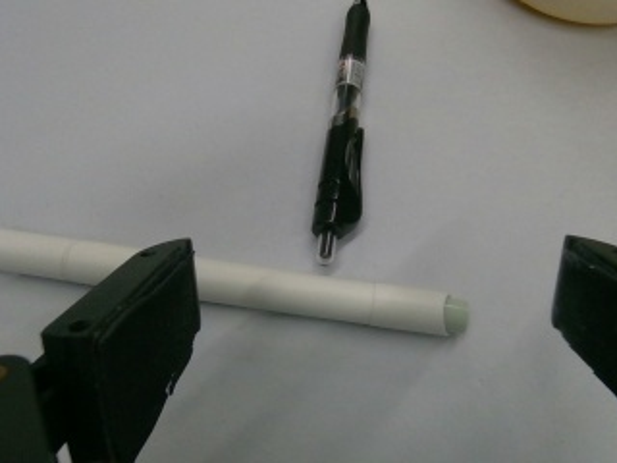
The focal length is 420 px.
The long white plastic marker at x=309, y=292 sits 0.123 meters from the camera.
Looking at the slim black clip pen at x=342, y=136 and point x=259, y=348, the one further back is the slim black clip pen at x=342, y=136.
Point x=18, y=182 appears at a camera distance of 0.155 meters.
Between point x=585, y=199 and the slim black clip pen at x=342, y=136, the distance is 0.096 meters.
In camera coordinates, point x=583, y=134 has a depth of 0.170 meters.
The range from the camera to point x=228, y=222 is 0.147 meters.
